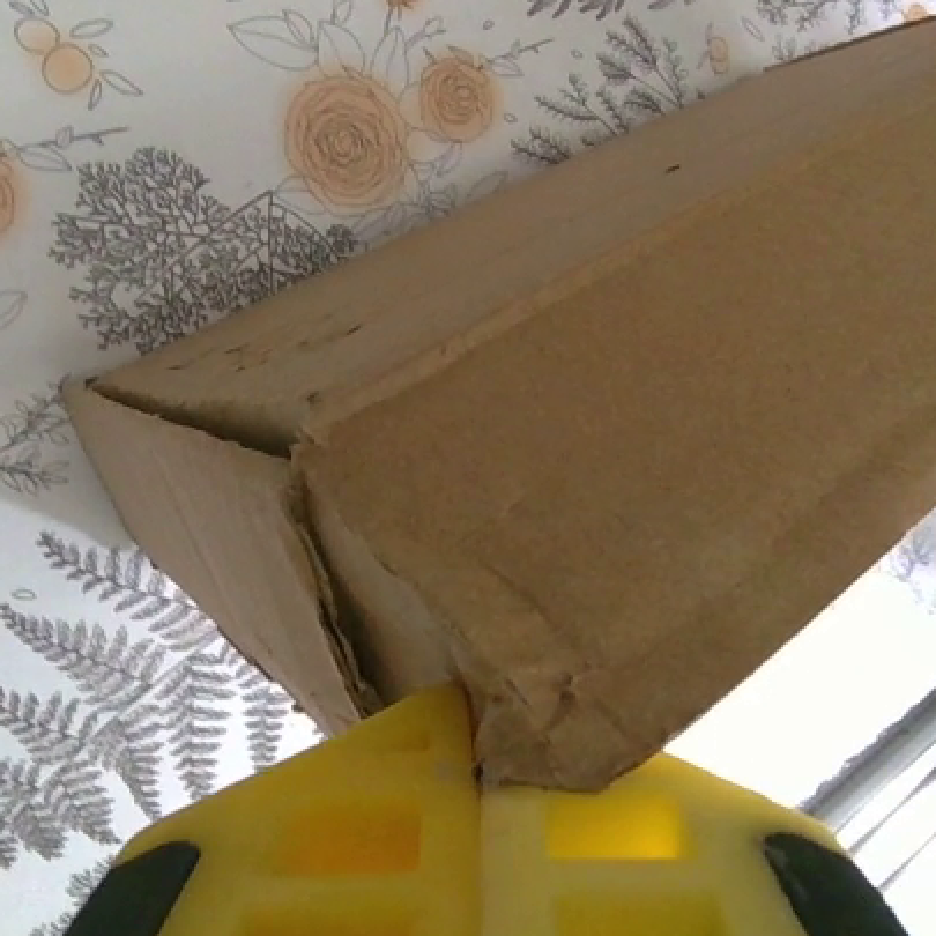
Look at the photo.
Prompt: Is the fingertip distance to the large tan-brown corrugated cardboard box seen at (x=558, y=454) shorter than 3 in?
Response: yes

